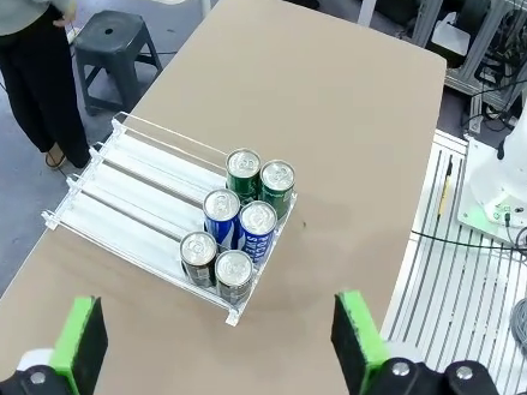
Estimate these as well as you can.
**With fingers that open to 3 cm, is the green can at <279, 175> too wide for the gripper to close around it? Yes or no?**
Yes.

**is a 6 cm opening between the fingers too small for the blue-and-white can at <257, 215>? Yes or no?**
No.

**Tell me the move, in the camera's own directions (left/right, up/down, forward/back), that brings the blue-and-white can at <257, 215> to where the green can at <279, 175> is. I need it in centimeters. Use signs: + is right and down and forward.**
[+3.4, -5.4, +3.2]

